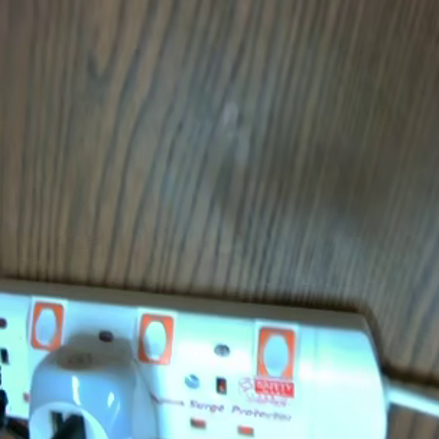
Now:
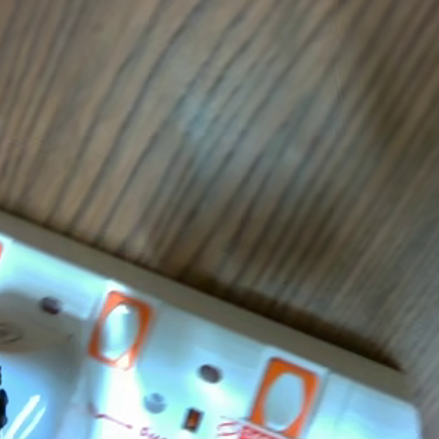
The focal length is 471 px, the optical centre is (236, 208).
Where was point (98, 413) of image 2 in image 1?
[160, 400]
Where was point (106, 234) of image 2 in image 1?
[129, 278]
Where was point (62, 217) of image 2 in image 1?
[97, 275]
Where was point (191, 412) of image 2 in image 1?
[218, 380]
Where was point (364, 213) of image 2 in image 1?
[295, 211]
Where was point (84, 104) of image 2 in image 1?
[88, 195]
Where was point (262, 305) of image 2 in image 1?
[248, 295]
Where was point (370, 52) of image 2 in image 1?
[262, 106]
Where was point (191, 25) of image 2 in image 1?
[141, 123]
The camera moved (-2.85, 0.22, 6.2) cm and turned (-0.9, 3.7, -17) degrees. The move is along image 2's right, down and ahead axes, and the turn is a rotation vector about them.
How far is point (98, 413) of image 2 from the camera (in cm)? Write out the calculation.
In image 1: (160, 400)
Lens distortion: small
With the camera's turn undone = (160, 400) rotated by (0.9, -3.7, 17) degrees = (77, 359)
Disparity in y = 359 - 413 = -54 px
Pixels from centre = 359 - 208 = 151 px
Depth = (focal length · move down - pixels from centre · move ahead) / disparity = (471 · 0.22 - 151 · 6.2) / (-54) = (103.62 - 936.2) / (-54) = -832.58 / (-54) = 15.4 cm
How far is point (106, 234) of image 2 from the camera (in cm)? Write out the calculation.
In image 1: (129, 278)
Lens distortion: small
With the camera's turn undone = (129, 278) rotated by (0.9, -3.7, 17) degrees = (82, 232)
Disparity in x = 82 - 106 = -24 px
Pixels from centre = 82 - 236 = -154 px
Depth = (focal length · move right - pixels from centre · move ahead) / disparity = (471 · (-2.85) - (-154) · 6.2) / (-24) = (-1342.35 - (-954.8)) / (-24) = -387.55 / (-24) = 16.1 cm
